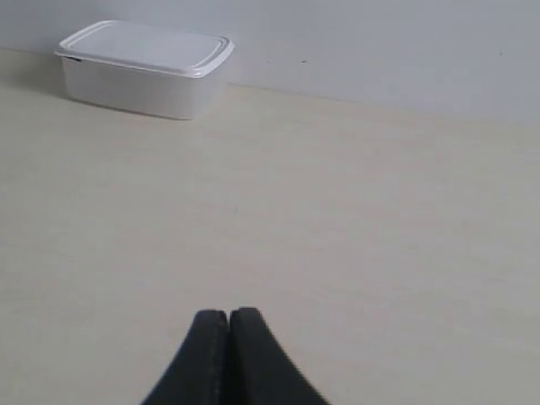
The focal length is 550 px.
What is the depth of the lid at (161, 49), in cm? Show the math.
True size ≈ 19.1 cm
Edges: (71, 35), (224, 59)
Apparent size = √((224 − 71)² + (59 − 35)²) = 155 px
Distance from the camera = focal length × true size ÷ apparent size = 550 × 19.1 ÷ 155 = 67.8 cm
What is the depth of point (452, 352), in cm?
35.4
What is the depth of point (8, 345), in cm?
34.4
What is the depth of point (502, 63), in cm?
61.0
